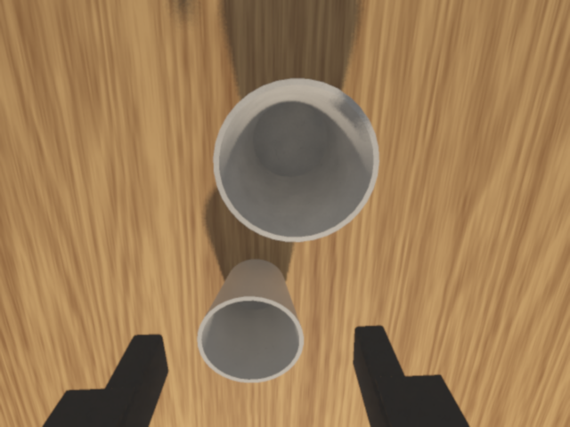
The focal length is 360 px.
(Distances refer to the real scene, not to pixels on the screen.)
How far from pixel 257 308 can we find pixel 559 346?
30.7cm

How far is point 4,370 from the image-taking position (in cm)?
35.5

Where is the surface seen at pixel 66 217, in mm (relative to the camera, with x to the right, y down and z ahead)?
(-183, 3, 301)

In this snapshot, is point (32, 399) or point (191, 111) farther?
point (32, 399)

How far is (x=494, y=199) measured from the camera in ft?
1.00

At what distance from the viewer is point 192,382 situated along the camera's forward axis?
1.203 ft

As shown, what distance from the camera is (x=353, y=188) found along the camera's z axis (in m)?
0.22

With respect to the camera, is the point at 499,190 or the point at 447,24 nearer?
the point at 447,24

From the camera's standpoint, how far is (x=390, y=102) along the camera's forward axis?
27.5 centimetres

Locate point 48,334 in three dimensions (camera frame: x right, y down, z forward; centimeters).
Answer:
(-22.4, 11.4, 34.1)

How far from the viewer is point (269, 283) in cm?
27.4

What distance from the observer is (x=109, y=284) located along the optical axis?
0.32 meters

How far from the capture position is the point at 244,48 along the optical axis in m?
0.26

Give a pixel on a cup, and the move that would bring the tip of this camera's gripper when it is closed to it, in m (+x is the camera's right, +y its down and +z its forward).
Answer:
[296, 160], offset (0.019, -0.100, 0.132)

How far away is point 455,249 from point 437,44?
6.75 inches

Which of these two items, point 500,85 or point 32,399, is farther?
point 32,399

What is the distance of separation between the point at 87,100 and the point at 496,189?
332 mm

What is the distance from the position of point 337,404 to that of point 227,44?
361 millimetres
